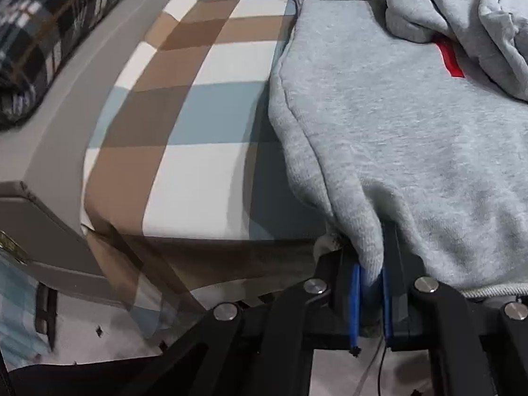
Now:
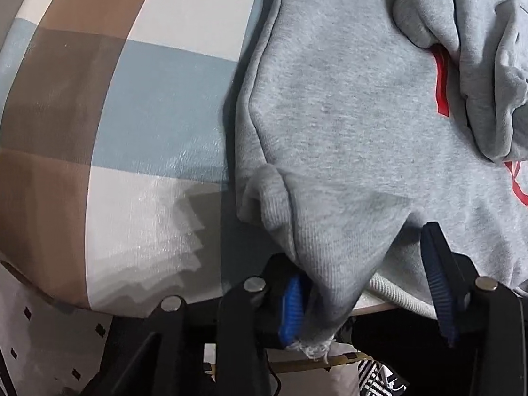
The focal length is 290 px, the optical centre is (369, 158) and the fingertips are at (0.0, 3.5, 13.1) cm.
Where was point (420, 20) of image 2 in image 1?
[404, 20]
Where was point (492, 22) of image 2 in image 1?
out of view
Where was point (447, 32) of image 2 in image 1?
[429, 17]
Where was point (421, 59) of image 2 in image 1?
[423, 48]
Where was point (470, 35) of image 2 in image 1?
[451, 12]
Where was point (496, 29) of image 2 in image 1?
[476, 0]
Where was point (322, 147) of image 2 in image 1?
[338, 110]
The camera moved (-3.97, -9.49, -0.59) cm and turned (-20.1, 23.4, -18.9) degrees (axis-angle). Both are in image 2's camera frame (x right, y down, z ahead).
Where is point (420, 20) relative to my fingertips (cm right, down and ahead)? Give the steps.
Same point in image 1: (404, 20)
Lens distortion: noticeable, but triangulation still works here
Corrected for the turn = (404, 20) rotated by (20.1, -23.4, 18.9) degrees = (354, -132)
Shift in y = -132 - 20 = -152 px
Pixels from centre = -132 - 158 = -290 px
Depth = (focal length * move down - pixels from centre * move ahead) / shift = (290 * (-9.49) - (-290) * (-0.59)) / (-152) = (-2752.1 - 171.1) / (-152) = -2923.2 / (-152) = 19.2 cm
Right of the camera ~ 3.7 cm
Down from the camera ~ -10.0 cm
Offset = (right, down, depth) - fingertips = (3.7, -10.0, 19.2) - (0.0, 3.5, 13.1) = (3.7, -13.5, 6.1) cm
Between the fingers? no
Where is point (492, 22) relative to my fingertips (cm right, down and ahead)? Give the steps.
Same point in image 1: out of view, so can't triangulate
Depth ~ 22.1 cm
Right of the camera ~ 11.0 cm
Down from the camera ~ -12.0 cm
Offset = (right, down, depth) - fingertips = (11.0, -12.0, 22.1) - (0.0, 3.5, 13.1) = (11.0, -15.5, 9.0) cm
Between the fingers? no
